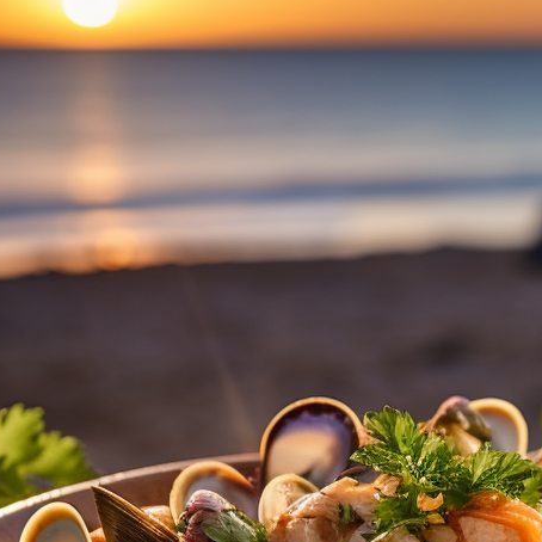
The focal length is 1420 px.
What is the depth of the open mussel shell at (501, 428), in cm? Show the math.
Endpoints: (491, 397), (522, 455)
Real size ~ 2.5 cm
Size in pixels = sqrt((522 - 491)**2 + (455 - 397)**2) = 66 px
Depth = focal length * real size / size in pixels = 1420 * 2.5 / 66 = 53.8 cm
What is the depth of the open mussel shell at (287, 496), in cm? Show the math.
Endpoints: (258, 520), (306, 479)
Real size ~ 2.1 cm
Size in pixels = sqrt((306 - 258)**2 + (520 - 479)**2) = 63 px
Depth = focal length * real size / size in pixels = 1420 * 2.1 / 63 = 47.3 cm
